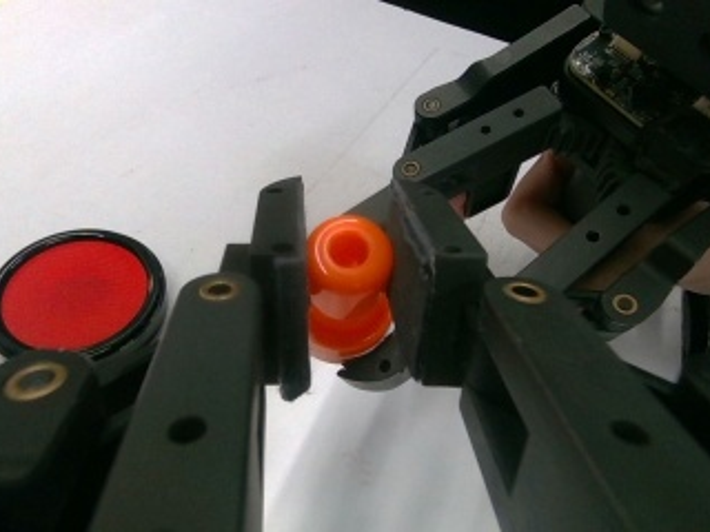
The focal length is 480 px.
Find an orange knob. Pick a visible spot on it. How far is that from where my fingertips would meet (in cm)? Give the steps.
Where the fingertips would meet: pixel (334, 245), depth ~ 10.8 cm
Orange knob: pixel (347, 244), depth ~ 10.8 cm
Ahead = object depth - fingertip depth = 10.8 - 10.8 = 0.0 cm
Right of the fingertips ~ 0.3 cm
Down from the fingertips ~ 0.0 cm
Distance = sqrt(ahead**2 + right**2 + down**2) = sqrt(0.0**2 + 0.3**2 + 0.0**2) = 0.3 cm
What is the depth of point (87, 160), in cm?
26.0
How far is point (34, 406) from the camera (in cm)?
5.6
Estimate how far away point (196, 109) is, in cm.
30.5
